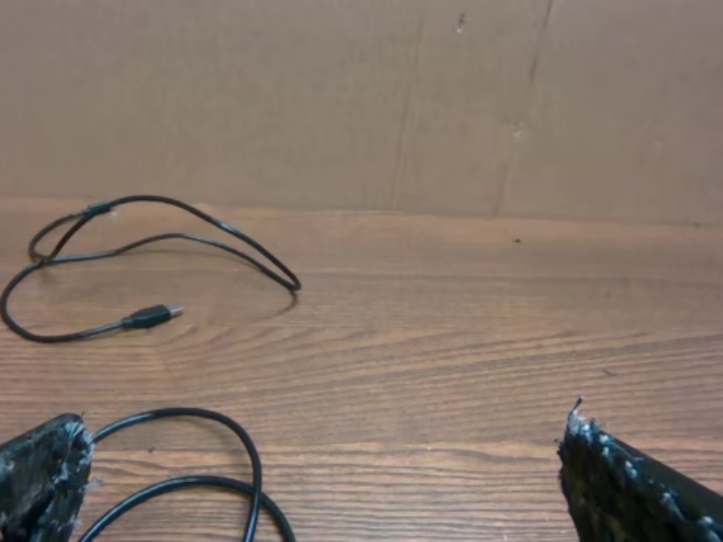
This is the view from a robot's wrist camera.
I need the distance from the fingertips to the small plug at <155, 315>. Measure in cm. 33 cm
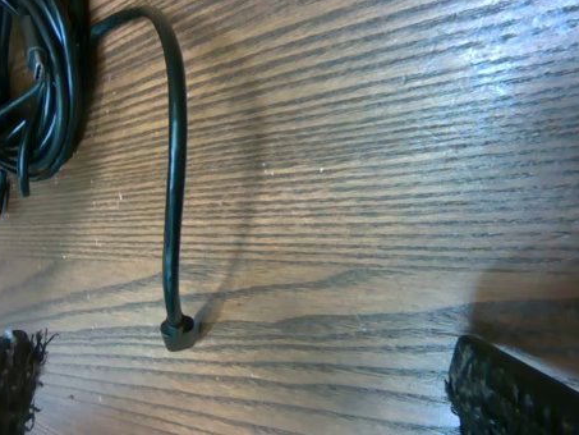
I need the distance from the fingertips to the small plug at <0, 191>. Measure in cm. 22 cm
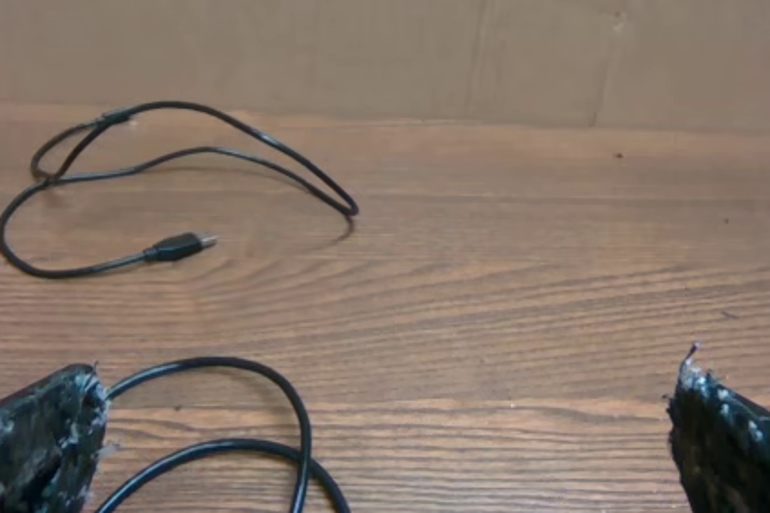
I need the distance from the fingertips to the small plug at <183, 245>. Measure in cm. 33 cm
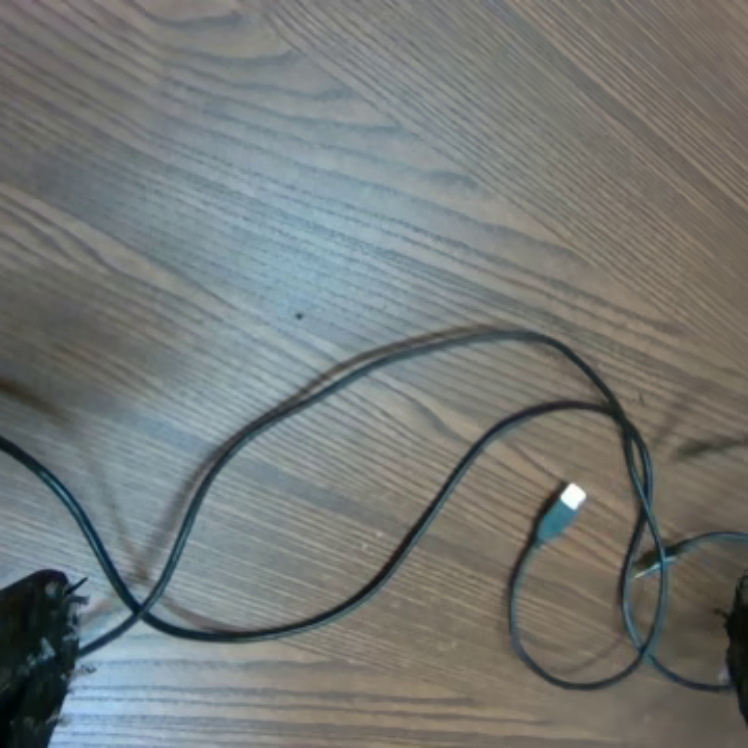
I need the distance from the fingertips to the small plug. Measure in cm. 37 cm
